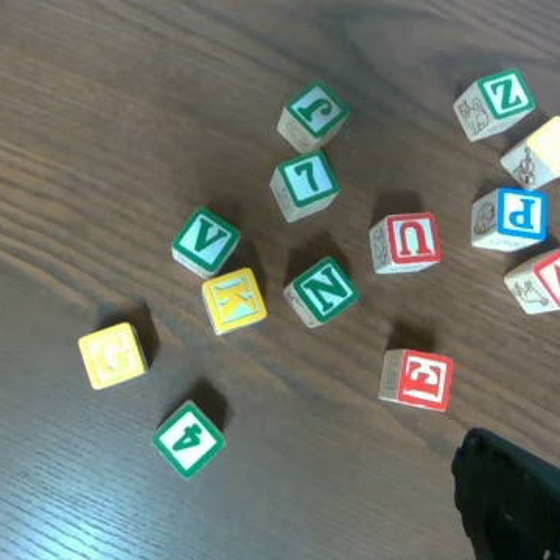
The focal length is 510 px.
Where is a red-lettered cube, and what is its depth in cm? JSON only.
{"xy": [416, 380], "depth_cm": 28.3}
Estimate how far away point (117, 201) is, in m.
0.328
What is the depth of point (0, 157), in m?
0.331
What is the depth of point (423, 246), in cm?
29.7
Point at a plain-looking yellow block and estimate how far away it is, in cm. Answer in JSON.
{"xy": [108, 347], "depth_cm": 28.2}
